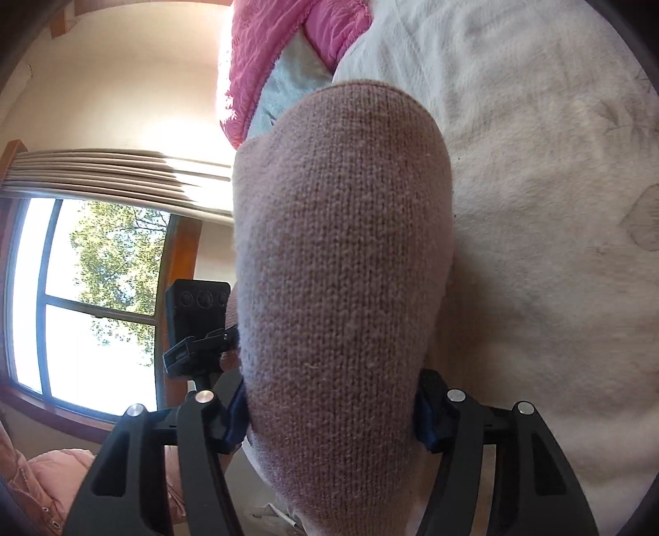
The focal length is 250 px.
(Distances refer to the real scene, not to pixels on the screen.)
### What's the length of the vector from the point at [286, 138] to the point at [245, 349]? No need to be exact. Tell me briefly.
Estimated: 8 centimetres.

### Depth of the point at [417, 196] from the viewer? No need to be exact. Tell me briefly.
The depth is 8 centimetres.

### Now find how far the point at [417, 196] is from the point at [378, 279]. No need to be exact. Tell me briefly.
The distance is about 3 centimetres.

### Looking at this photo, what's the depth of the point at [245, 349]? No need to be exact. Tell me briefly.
About 9 centimetres.

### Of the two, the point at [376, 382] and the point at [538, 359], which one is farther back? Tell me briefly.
The point at [538, 359] is farther.

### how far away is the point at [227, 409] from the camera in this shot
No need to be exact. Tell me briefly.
It's roughly 8 centimetres from the lens.

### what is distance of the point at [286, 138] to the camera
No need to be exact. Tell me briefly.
The depth is 8 centimetres.

